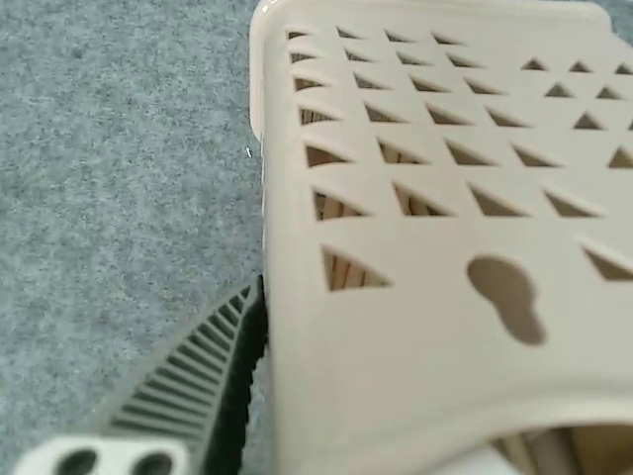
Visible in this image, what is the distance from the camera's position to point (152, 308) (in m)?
0.205

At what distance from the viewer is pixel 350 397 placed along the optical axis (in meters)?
0.071

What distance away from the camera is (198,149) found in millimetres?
203

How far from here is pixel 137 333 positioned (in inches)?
8.10

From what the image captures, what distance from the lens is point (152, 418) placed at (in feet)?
0.269

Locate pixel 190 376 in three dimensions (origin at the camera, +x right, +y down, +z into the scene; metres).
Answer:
(-0.023, 0.028, 0.091)

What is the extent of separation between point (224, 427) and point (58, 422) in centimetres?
16.2

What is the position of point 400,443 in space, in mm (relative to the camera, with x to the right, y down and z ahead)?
(14, 30, 66)

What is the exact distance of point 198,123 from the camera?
0.203m

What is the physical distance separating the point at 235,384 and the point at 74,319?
0.140 metres

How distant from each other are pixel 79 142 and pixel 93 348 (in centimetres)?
9.2

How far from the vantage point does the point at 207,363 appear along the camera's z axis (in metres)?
0.094

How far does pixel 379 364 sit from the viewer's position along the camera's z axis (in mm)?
75

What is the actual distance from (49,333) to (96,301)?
0.025 meters

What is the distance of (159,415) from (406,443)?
0.045 m

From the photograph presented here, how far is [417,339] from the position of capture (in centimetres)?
7.8

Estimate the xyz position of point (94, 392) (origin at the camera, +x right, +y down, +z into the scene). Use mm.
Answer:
(-97, 71, 206)

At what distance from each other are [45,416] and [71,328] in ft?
0.139
